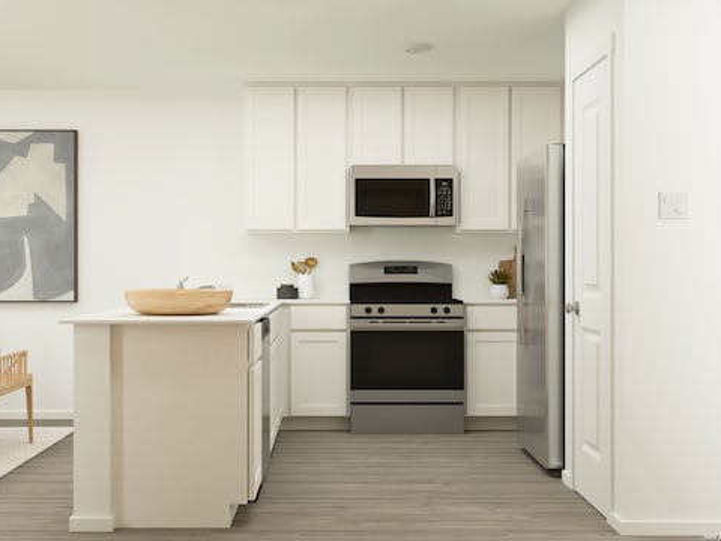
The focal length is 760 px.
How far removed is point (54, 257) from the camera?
5.48m

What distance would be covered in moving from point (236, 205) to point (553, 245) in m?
2.62

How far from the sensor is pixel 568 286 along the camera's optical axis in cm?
372

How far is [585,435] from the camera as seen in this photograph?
3516 mm

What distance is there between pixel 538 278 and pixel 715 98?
1306 millimetres

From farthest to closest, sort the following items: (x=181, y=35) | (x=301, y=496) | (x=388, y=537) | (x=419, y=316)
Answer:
1. (x=419, y=316)
2. (x=181, y=35)
3. (x=301, y=496)
4. (x=388, y=537)

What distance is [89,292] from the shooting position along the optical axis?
554 centimetres

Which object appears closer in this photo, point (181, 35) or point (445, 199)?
point (181, 35)

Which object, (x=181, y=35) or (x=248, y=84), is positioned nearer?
(x=181, y=35)

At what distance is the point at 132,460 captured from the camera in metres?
3.01

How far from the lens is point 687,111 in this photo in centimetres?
308

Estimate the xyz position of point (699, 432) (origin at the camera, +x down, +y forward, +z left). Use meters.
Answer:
(0.64, 3.06, -1.35)

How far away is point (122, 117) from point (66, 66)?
72 centimetres

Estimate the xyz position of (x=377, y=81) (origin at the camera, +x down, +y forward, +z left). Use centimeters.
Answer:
(-132, 530, -12)

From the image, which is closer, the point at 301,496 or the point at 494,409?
the point at 301,496

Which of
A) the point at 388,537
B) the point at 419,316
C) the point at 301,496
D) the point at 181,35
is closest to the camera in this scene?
the point at 388,537

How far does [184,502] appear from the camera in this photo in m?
3.03

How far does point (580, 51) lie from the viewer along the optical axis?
143 inches

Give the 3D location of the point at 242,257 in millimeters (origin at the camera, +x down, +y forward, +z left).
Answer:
(-95, 5607, 881)

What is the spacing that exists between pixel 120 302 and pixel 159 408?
8.91 ft

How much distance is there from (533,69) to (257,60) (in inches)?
71.7

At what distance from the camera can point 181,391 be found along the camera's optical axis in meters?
3.03

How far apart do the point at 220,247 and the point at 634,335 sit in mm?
3347
